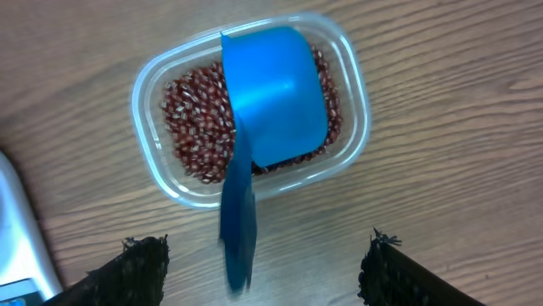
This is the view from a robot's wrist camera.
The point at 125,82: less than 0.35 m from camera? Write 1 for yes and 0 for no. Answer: 1
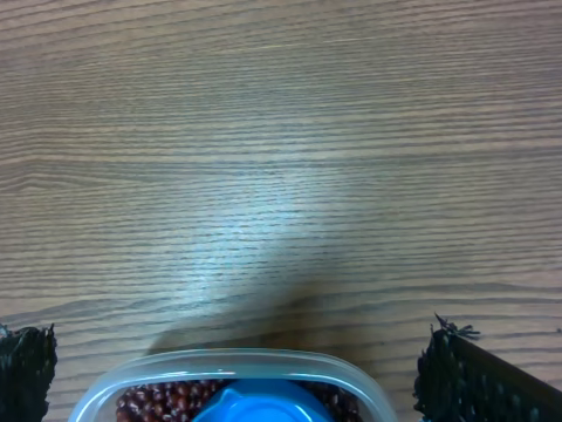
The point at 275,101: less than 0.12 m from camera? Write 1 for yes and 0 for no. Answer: 0
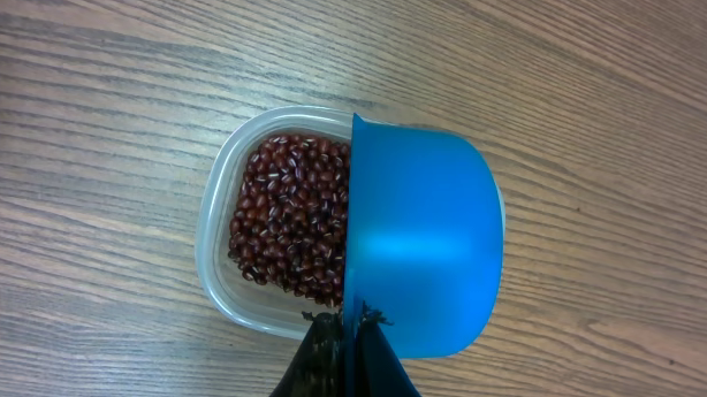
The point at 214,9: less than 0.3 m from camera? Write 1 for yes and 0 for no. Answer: 1
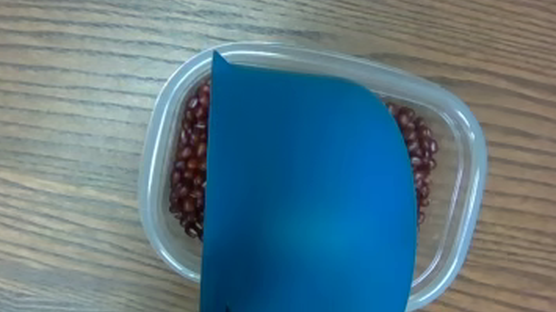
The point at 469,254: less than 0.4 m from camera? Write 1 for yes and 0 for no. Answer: 1
